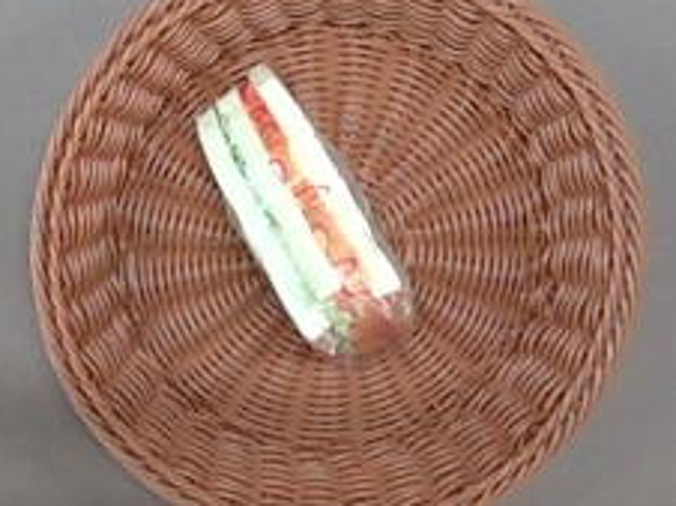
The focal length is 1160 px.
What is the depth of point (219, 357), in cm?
60.9
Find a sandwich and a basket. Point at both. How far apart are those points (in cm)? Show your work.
Sandwich: pixel (303, 211), depth ≈ 50.9 cm
Basket: pixel (518, 61), depth ≈ 54.9 cm
Offset in the image plane ≈ 12.9 cm
Depth offset = 54.9 − 50.9 = 4.0 cm
Distance = √(offset in the image plane² + depth offset²) = √(12.9² + 4.0²) = 13.5 cm
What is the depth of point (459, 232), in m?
0.594
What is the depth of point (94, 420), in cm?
57.3
